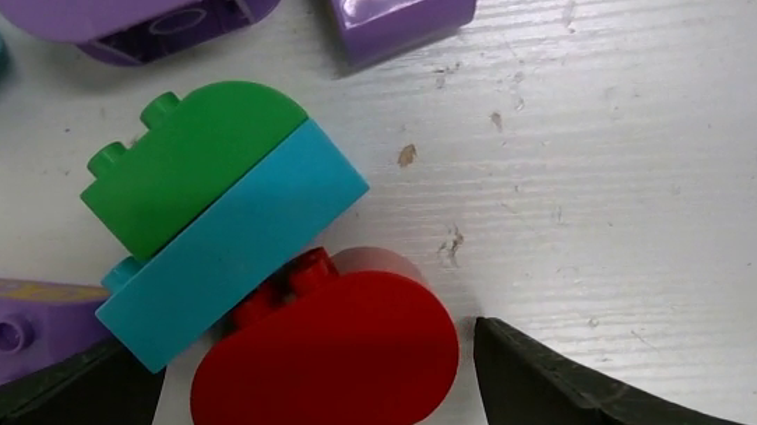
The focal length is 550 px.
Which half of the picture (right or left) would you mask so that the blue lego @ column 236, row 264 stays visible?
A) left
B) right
B
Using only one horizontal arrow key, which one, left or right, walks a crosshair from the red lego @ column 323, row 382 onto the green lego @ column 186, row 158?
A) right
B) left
B
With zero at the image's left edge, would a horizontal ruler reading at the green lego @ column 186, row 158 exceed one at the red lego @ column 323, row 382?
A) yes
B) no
B
